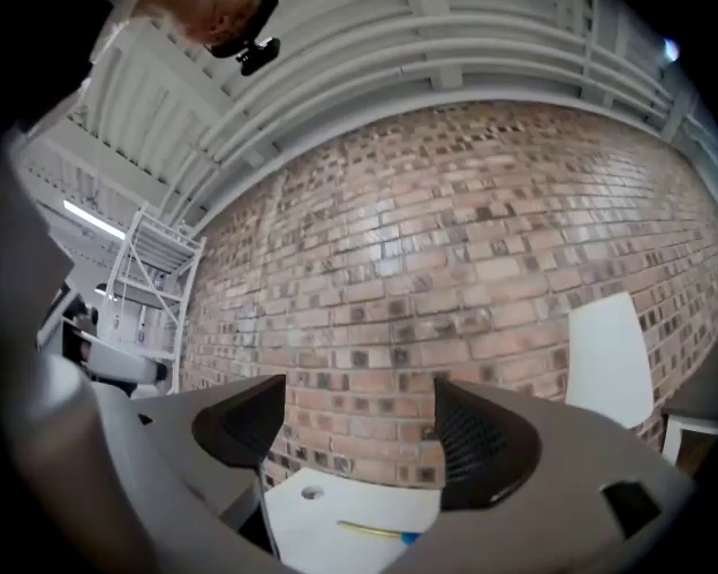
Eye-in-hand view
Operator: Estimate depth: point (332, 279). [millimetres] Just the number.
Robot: 563
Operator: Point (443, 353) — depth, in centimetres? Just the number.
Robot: 37.3
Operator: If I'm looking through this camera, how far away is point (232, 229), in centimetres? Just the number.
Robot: 107.0
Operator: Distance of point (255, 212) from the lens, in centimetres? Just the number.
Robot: 98.6
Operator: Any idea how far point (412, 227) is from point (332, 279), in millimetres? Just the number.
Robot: 302
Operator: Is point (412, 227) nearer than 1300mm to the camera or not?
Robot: yes
